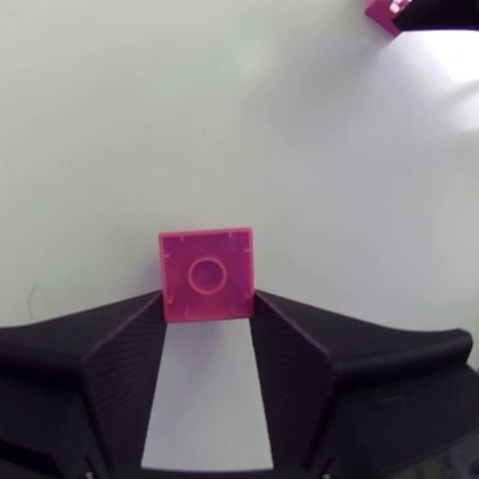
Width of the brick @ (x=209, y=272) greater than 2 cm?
yes
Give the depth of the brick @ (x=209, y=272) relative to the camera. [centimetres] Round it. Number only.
11
